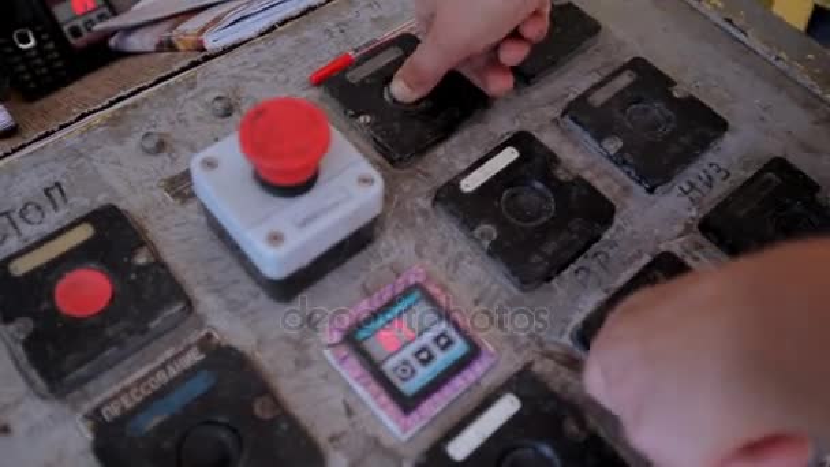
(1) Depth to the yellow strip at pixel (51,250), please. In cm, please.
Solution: 61.6 centimetres
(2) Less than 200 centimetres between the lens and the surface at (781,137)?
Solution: yes
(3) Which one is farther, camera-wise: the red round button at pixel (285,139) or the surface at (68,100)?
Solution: the surface at (68,100)
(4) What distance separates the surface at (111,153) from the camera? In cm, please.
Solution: 65.9 centimetres
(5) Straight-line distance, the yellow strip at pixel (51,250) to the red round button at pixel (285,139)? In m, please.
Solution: 0.126 metres
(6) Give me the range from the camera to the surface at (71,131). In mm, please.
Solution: 665 millimetres
